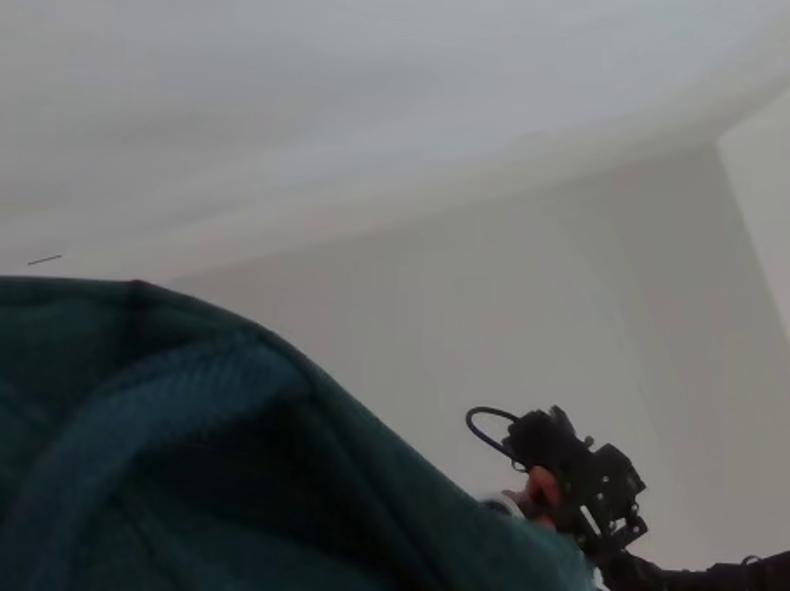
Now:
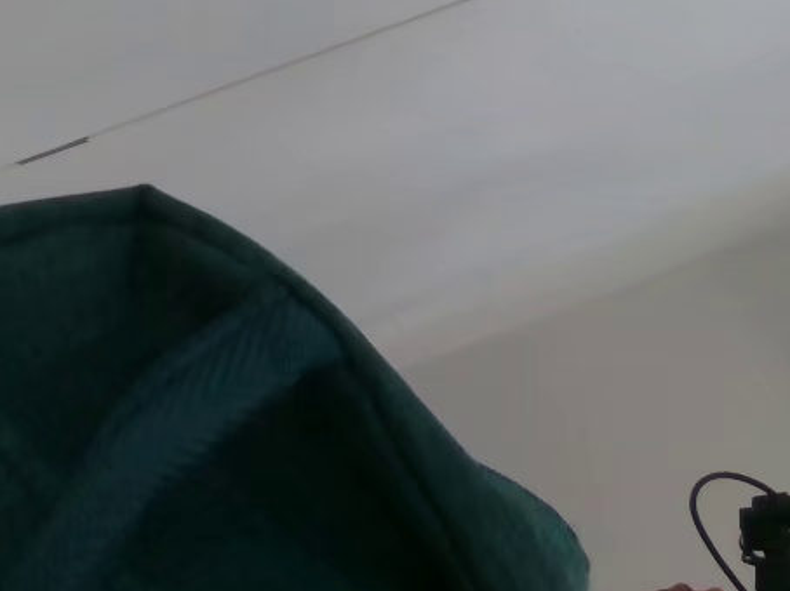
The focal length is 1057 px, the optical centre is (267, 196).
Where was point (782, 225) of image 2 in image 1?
[636, 161]
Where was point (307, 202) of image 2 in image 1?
[169, 75]
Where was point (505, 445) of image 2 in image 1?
[344, 342]
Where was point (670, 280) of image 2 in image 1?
[524, 202]
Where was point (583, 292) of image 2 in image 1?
[440, 203]
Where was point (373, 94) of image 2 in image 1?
out of view
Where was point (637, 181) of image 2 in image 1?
[507, 100]
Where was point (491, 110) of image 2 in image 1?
[372, 4]
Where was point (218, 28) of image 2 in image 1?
out of view
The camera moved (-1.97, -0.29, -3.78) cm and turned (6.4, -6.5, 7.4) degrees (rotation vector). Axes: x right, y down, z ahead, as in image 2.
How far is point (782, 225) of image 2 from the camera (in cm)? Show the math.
Same point in image 1: (636, 161)
Lens distortion: small
Corrected for the turn = (636, 161) rotated by (-6.4, 6.5, -7.4) degrees = (776, 223)
Shift in x = 776 - 782 = -6 px, too small to triangulate
Depth by eye ≈ 175.0 cm
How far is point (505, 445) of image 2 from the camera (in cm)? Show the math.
Same point in image 1: (344, 342)
Lens distortion: small
Corrected for the turn = (344, 342) rotated by (-6.4, 6.5, -7.4) degrees = (496, 448)
Shift in x = 496 - 505 = -9 px, too small to triangulate
Depth by eye ≈ 168.5 cm
